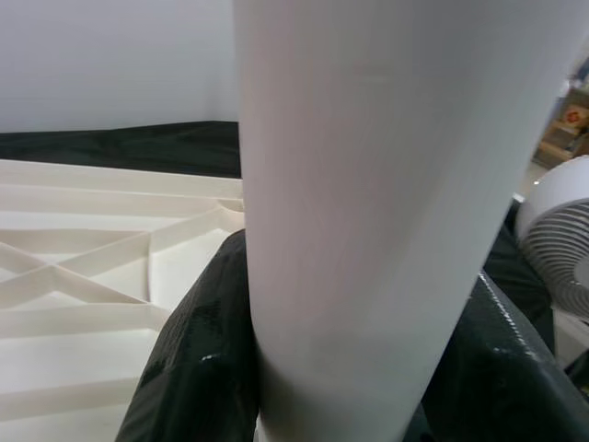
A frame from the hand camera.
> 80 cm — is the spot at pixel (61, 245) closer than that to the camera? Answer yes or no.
yes
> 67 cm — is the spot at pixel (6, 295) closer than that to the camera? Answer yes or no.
yes
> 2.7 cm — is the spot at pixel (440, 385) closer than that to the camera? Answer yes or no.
no
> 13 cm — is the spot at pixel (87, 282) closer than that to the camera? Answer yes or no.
no
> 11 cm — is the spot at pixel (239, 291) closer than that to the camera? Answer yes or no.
yes
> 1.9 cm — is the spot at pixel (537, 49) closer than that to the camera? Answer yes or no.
no
